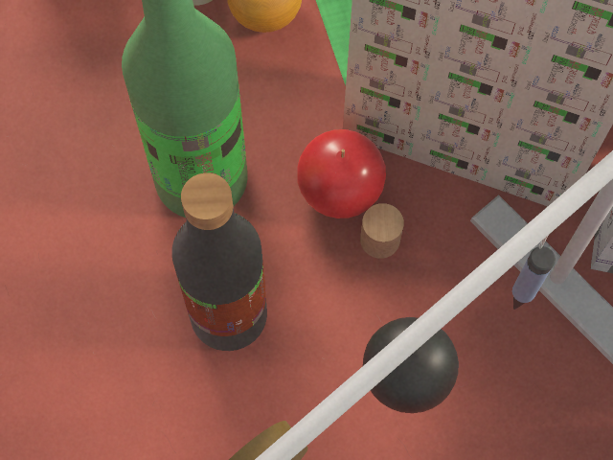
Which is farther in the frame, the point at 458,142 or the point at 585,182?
the point at 458,142

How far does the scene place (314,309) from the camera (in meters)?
0.907

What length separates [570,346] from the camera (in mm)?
897

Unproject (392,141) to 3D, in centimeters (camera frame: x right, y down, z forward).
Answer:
(6.9, -7.1, 93.7)

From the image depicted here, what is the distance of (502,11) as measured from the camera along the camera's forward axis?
72.2 centimetres

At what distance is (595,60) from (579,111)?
0.066 metres

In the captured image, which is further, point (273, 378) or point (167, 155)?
point (273, 378)

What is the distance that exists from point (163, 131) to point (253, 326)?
166mm

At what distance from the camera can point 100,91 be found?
97.7cm

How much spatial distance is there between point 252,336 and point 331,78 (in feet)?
0.785

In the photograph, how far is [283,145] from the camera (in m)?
0.959

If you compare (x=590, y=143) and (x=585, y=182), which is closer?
(x=585, y=182)

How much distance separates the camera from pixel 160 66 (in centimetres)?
73.7

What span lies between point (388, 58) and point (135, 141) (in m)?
0.246

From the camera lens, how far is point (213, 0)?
1010mm

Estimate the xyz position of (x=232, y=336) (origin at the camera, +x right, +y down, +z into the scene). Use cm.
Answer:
(-5.5, 7.9, 86.1)

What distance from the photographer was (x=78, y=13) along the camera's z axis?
1.004 metres
